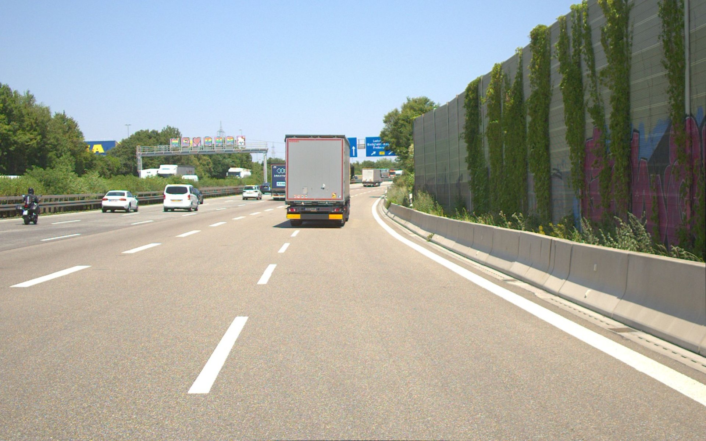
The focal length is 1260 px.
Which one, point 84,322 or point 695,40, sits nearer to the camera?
point 84,322

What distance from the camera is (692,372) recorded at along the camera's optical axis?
36.3ft

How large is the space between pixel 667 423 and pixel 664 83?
14.0 meters

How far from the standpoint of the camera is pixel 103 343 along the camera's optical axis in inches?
515

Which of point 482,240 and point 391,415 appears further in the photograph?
point 482,240

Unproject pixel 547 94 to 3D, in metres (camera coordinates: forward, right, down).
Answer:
(31.88, 4.98, -3.04)

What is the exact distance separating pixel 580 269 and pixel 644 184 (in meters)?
4.78

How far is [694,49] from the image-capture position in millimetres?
19561

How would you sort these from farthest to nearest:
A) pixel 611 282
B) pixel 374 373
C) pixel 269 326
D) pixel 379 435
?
pixel 611 282 → pixel 269 326 → pixel 374 373 → pixel 379 435

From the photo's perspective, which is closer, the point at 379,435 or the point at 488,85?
the point at 379,435

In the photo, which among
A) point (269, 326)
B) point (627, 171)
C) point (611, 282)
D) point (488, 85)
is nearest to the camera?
point (269, 326)

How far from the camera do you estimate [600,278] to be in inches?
692

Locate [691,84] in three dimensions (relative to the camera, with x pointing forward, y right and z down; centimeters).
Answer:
(1971, 532, -204)

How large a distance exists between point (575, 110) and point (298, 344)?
17762mm

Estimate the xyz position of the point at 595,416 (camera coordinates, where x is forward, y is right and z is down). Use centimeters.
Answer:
(878, 171, 139)

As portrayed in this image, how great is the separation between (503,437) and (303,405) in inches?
69.9

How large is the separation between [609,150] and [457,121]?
31.0m

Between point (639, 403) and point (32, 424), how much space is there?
4.42m

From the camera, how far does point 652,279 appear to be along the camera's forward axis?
48.1 feet

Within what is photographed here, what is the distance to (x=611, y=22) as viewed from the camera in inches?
1004

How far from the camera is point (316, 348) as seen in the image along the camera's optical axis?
12.6m

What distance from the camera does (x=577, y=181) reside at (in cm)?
2929

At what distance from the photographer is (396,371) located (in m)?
11.0
